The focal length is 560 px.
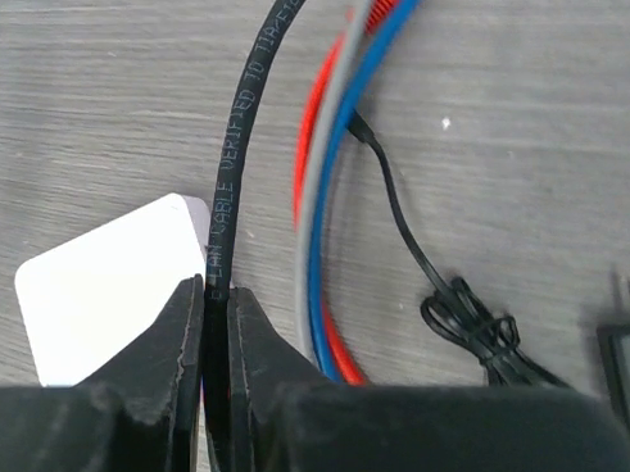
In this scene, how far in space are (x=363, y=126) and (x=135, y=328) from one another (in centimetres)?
13.0

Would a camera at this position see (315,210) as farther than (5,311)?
No

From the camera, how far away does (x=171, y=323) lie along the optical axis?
4.28 inches

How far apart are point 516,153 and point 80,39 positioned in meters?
0.22

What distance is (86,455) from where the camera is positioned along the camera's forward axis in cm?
3.3

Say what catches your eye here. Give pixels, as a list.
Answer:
- black cable (239, 144)

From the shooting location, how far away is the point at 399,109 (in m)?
0.23

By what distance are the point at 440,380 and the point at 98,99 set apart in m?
0.21

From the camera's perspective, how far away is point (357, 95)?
0.720 feet

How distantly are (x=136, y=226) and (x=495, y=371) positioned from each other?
15.4 cm

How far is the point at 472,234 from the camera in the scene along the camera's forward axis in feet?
0.73

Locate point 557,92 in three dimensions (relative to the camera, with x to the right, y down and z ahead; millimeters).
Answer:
(86, -52, 215)

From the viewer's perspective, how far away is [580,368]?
21.1 cm

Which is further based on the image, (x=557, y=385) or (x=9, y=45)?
(x=9, y=45)

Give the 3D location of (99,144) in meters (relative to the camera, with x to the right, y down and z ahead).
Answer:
(-0.110, -0.047, 0.270)

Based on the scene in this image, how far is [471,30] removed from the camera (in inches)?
8.78

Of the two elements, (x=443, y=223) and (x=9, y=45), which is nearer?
(x=443, y=223)

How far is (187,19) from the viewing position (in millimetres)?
257
